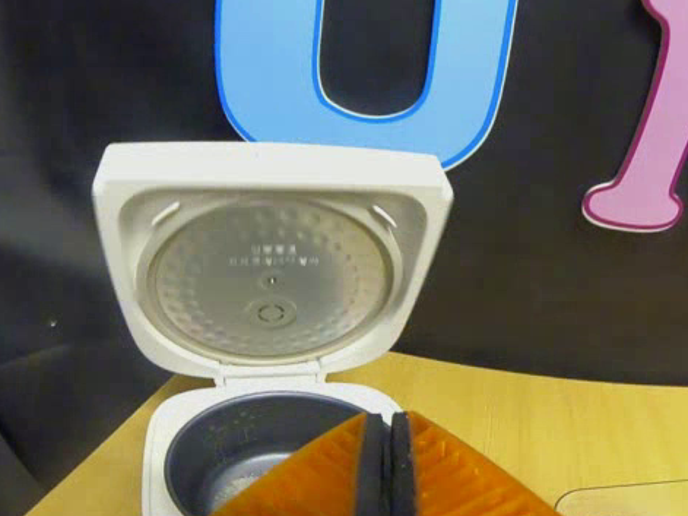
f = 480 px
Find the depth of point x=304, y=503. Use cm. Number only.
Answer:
9.4
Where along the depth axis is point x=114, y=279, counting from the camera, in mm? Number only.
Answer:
320
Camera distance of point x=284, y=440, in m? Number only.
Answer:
0.444
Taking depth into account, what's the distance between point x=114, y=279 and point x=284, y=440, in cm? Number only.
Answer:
25.1
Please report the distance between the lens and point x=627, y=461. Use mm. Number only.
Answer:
499
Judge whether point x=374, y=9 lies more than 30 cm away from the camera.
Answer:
Yep
